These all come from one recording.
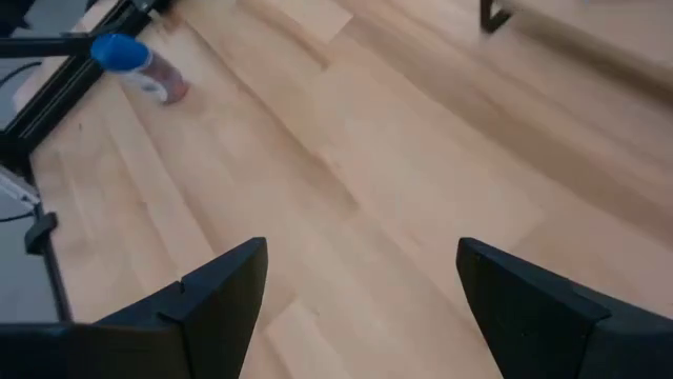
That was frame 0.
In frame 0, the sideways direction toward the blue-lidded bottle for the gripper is left.
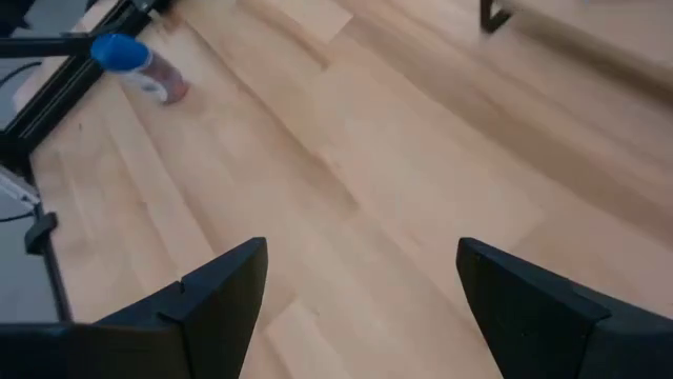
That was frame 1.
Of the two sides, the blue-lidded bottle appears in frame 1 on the left.
